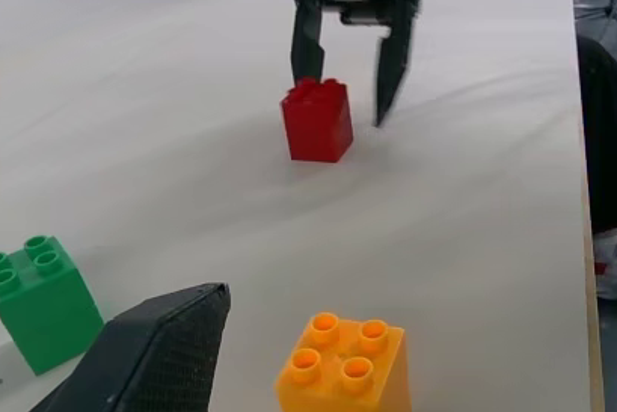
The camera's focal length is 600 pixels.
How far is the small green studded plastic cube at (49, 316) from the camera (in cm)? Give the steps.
Actual span ≈ 5.0 cm
Edges: (17, 251), (70, 358)
Apparent span = √((70 - 17)² + (358 - 251)²) = 119 px
Depth = focal length · actual span / apparent span = 600 · 5.0 / 119 = 25.2 cm
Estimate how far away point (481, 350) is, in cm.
23.3
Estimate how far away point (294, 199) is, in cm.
34.2
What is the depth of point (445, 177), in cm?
34.5
